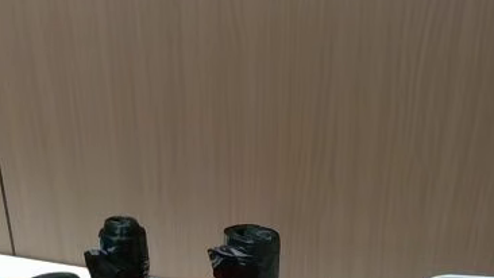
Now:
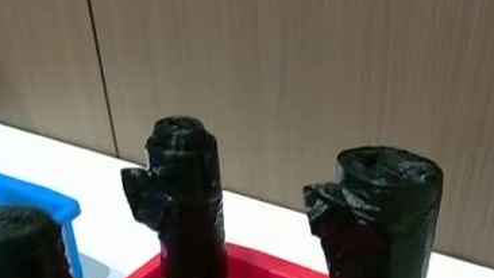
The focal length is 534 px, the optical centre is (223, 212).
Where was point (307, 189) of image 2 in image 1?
[209, 250]
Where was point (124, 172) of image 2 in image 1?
[87, 253]
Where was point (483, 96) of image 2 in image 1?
[291, 191]
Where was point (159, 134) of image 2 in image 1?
[108, 227]
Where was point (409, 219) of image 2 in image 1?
[266, 259]
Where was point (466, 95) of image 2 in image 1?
[281, 191]
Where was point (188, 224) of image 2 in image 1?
out of view
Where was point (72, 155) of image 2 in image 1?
out of view
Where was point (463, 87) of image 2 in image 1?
[279, 186]
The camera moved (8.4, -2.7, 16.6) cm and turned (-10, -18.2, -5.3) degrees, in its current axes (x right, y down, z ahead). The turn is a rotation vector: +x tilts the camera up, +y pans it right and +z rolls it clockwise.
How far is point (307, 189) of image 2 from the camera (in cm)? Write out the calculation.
In image 1: (209, 250)
Lens distortion: small
Without the rotation = (209, 250) rotated by (10, 18.2, 5.3) degrees = (384, 162)
Shift in x = 384 − 307 = 77 px
Pixels from centre = 384 − 223 = 161 px
Depth = (focal length × move right − pixels from centre × move ahead) / shift = (534 × 8.4 − 161 × 16.6) / 77 = (4485.6 − 2672.6) / 77 = 1813 / 77 = 23.5 cm
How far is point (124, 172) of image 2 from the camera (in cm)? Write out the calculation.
In image 1: (87, 253)
Lens distortion: small
Without the rotation = (87, 253) rotated by (10, 18.2, 5.3) degrees = (261, 154)
Shift in x = 261 − 124 = 137 px
Pixels from centre = 261 − 223 = 38 px
Depth = (focal length × move right − pixels from centre × move ahead) / shift = (534 × 8.4 − 38 × 16.6) / 137 = (4485.6 − 630.8) / 137 = 3854.8 / 137 = 28.1 cm
